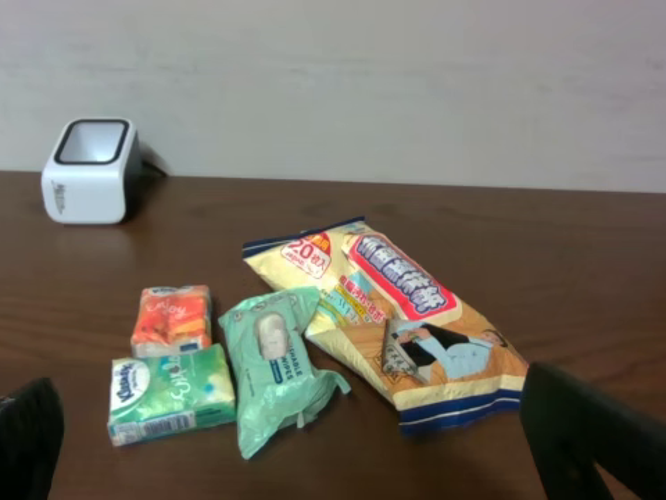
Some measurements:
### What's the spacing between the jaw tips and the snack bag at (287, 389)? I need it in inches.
6.8

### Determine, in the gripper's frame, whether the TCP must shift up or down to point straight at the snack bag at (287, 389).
down

